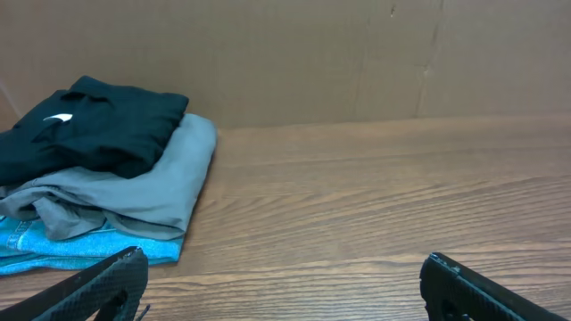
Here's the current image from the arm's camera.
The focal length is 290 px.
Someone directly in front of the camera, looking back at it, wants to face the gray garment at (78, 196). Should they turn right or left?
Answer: right
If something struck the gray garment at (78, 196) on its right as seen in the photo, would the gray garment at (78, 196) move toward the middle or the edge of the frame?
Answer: the edge
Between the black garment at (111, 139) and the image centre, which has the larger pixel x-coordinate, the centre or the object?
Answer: the centre
